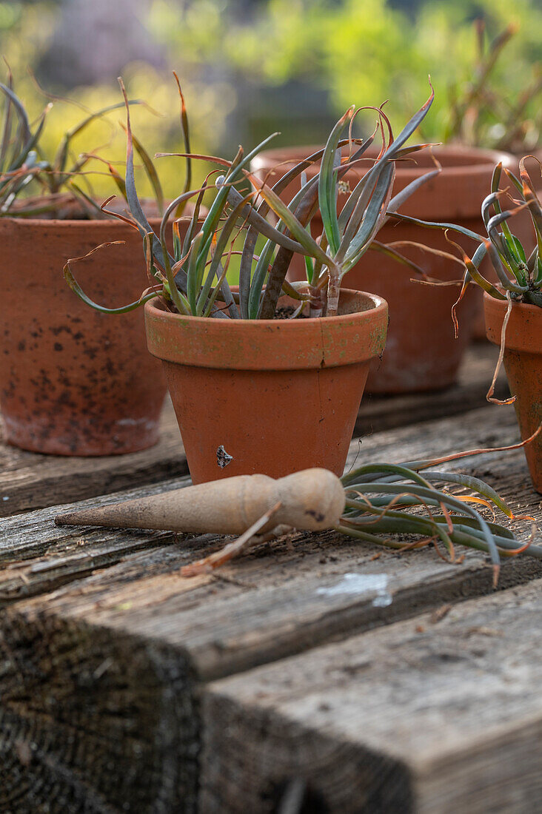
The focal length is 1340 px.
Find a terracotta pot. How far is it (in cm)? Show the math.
Position in the image: (391, 279)
Endpoints: (403, 164), (426, 389)
Size in pixels = sqrt((426 - 403)^2 + (389 - 164)^2) = 226 px
Real size: about 12.7 cm
Depth = focal length * real size / size in pixels = 1340 * 12.7 / 226 = 75.3 cm
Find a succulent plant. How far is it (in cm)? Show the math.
Position in the image: (289, 231)
Endpoints: (78, 293), (439, 169)
Size in pixels = sqrt((439 - 78)^2 + (293 - 169)^2) = 382 px
Real size: about 15.5 cm
Depth = focal length * real size / size in pixels = 1340 * 15.5 / 382 = 54.4 cm
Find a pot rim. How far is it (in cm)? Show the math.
Position in the image: (400, 171)
Endpoints: (253, 159), (515, 161)
Size in pixels = sqrt((515 - 253)^2 + (161 - 159)^2) = 262 px
Real size: about 15.8 cm
Depth = focal length * real size / size in pixels = 1340 * 15.8 / 262 = 80.8 cm
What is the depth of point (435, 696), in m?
0.43
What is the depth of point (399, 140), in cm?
51.3
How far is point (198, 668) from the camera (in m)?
0.45
